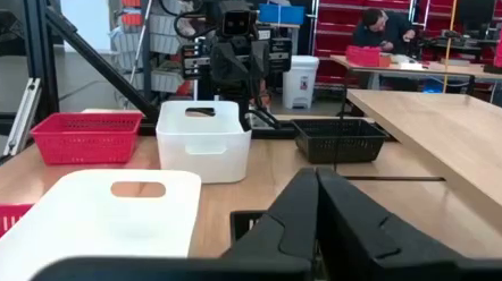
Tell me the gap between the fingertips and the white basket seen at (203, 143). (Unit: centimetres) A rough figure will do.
Roughly 42cm.
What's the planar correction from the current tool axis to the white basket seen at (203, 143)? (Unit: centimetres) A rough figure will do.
Left: 11cm, down: 16cm.
